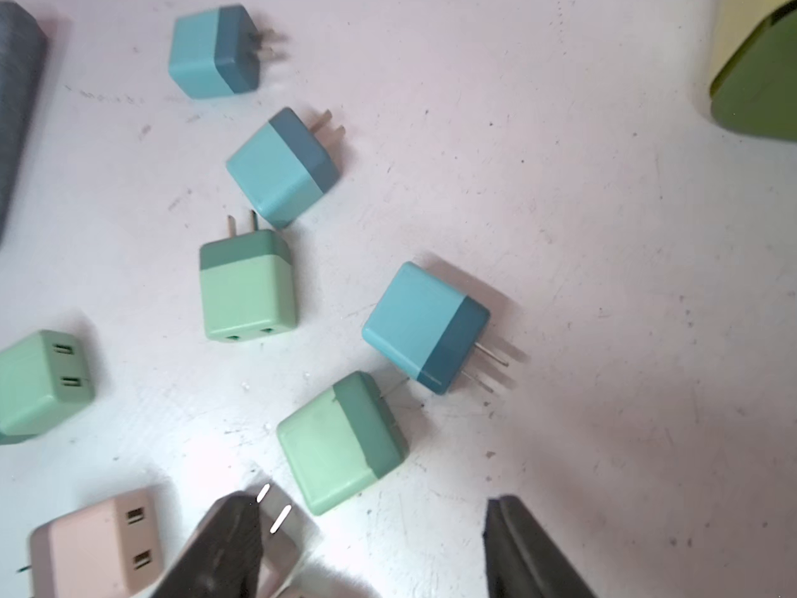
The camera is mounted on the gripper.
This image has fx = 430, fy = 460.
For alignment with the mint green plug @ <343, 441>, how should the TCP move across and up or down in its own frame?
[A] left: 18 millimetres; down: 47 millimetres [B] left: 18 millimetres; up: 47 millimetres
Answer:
[A] left: 18 millimetres; down: 47 millimetres
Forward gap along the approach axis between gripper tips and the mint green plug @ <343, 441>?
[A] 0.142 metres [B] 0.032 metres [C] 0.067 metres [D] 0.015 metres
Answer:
[C] 0.067 metres
